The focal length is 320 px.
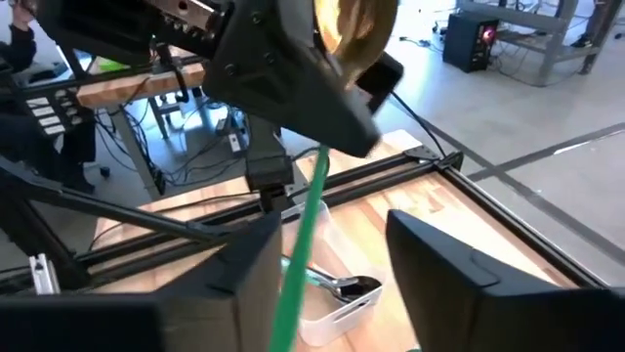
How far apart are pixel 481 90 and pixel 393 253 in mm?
3290

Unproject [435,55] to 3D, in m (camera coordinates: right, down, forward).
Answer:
(1.467, -1.398, 3.715)

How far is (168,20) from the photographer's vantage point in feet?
0.429

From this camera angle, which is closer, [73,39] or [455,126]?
[73,39]

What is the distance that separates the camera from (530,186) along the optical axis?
183.0cm

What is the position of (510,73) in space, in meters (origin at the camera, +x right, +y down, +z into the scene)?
(1.985, -0.996, 3.121)

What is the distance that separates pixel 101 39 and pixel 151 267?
1.743 ft

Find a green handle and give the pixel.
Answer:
(297,255)

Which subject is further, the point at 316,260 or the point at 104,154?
the point at 104,154

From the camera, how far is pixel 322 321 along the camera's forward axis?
1.319 ft

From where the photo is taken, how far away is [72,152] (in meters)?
1.943

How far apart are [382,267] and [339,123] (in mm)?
454

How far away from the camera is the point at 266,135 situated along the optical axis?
1.710 ft

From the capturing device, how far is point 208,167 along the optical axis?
212.2 centimetres

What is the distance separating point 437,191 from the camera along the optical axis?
26.11 inches

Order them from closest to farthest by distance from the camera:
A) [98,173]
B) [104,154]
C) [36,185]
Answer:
[36,185] < [98,173] < [104,154]

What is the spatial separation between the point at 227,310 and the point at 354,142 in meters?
0.079

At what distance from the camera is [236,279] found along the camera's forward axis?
6.3 centimetres
